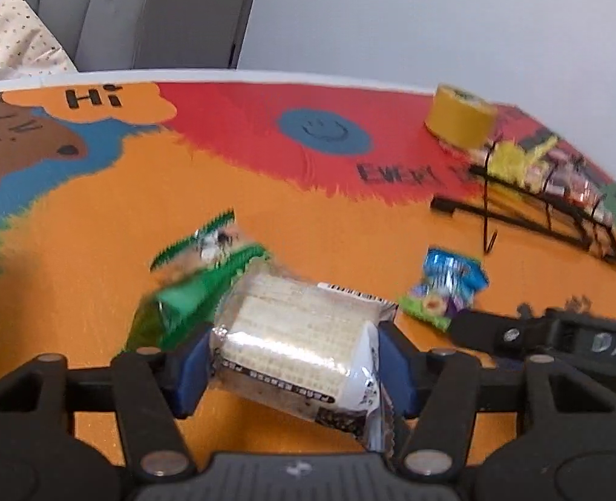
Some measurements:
Prompt: What's the 3D distance point (296, 116) to point (273, 447)? Report lengths in metres.
Response: about 0.331 m

Prompt: What's the z-distance of point (296, 116) from the camera? Report lengths in metres.
Response: about 0.433 m

Prompt: Which of point (273, 447) and point (20, 34) is at the front, depth-wise?
Response: point (273, 447)

Prompt: Give me the depth of point (16, 69). Report lengths in metres.
Response: about 0.677 m

Prompt: Hey, which is nearer the camera, point (300, 17) or point (404, 365)?
Response: point (404, 365)

Prompt: Has point (541, 404) got more than 0.2 m of space between it and the camera? (yes/no)
Response: no

